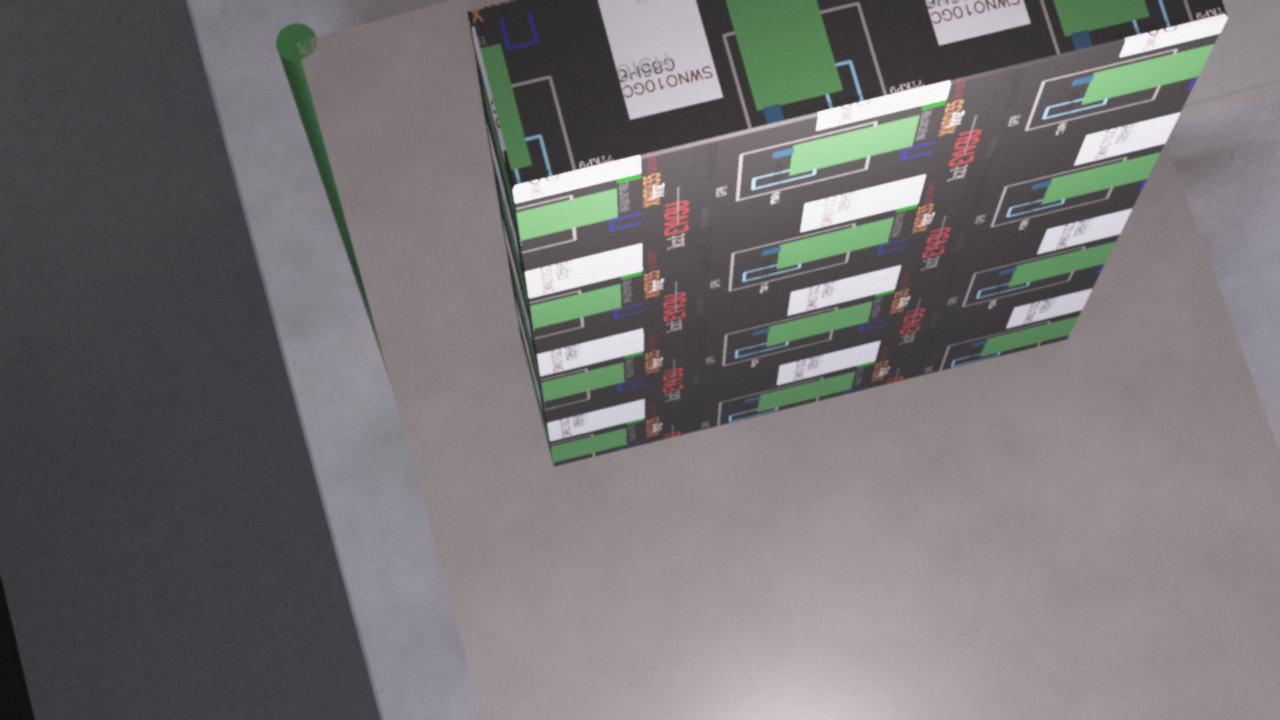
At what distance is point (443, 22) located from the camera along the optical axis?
1.086 m

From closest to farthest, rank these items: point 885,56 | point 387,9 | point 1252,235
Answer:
point 885,56 < point 1252,235 < point 387,9

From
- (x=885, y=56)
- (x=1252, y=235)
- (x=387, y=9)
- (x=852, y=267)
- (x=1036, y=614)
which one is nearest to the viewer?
(x=885, y=56)

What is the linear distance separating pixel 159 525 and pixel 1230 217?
116.2cm

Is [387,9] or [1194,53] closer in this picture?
[1194,53]

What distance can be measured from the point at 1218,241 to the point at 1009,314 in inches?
24.01

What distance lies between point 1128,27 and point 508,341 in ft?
1.174

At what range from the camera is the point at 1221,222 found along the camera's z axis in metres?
1.532

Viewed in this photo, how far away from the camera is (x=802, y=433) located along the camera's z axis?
3.410 feet

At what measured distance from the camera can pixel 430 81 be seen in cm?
107.9

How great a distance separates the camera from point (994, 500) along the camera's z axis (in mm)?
1032

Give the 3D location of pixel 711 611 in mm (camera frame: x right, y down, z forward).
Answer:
(26, 92, 1021)

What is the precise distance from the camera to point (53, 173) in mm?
2489

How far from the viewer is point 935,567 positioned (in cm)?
102.5

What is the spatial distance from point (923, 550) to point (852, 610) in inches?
1.37

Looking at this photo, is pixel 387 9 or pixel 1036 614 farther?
pixel 387 9

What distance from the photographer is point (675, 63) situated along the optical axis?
29.54 inches

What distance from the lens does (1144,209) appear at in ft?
3.488

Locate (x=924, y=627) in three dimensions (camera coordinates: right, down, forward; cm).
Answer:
(10.4, 9.8, 101.9)

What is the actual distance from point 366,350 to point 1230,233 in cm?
50.1

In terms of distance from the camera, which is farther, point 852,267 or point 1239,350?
point 1239,350

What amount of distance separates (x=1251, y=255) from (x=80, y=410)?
117.2cm

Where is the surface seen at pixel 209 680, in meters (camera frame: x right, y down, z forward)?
(-0.364, 0.271, 2.362)
